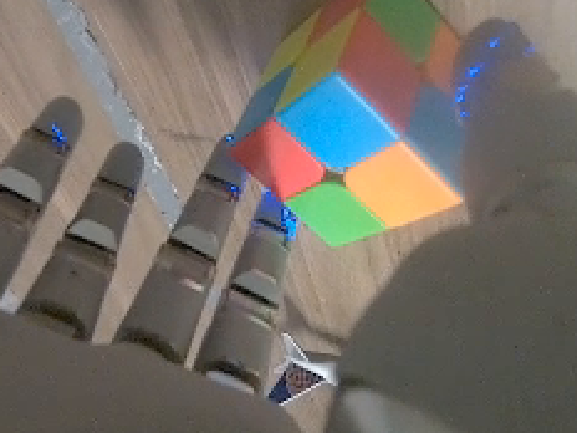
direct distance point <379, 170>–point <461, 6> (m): 0.053
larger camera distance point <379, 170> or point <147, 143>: point <147, 143>
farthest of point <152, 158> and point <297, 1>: point <152, 158>
